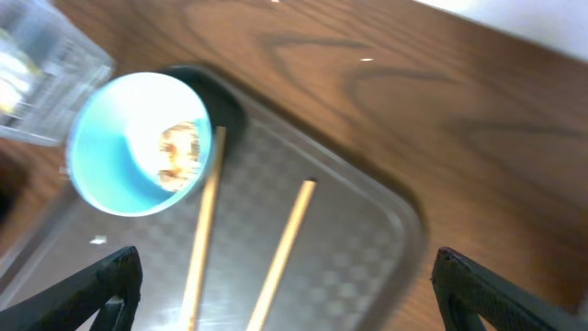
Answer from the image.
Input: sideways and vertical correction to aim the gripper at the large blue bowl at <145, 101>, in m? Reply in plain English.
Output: 0.133 m left and 0.011 m up, roughly.
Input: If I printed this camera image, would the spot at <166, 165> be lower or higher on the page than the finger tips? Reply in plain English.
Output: In the camera image, the spot at <166, 165> appears higher than the finger tips.
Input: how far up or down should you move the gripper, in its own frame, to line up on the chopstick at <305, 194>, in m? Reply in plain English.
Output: The gripper should go 0.064 m down.
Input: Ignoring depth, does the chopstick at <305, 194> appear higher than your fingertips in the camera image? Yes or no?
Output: Yes.
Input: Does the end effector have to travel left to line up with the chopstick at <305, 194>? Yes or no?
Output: no
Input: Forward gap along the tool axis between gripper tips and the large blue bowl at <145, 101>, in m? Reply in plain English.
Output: Estimated 0.195 m.
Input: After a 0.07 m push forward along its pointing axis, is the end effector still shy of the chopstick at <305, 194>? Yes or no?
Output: yes
